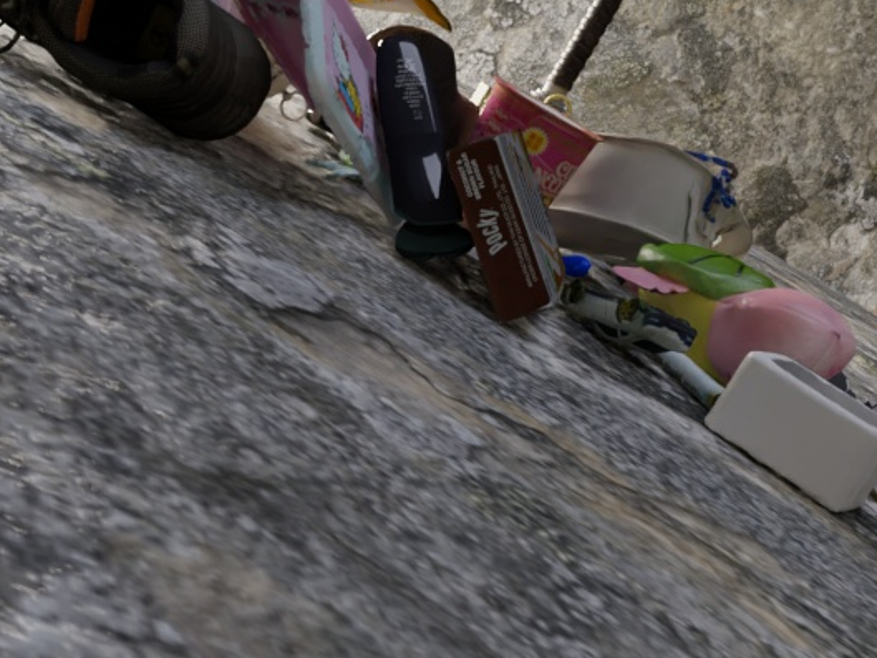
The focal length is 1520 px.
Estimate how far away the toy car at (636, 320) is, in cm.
100.3
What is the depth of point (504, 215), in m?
0.92
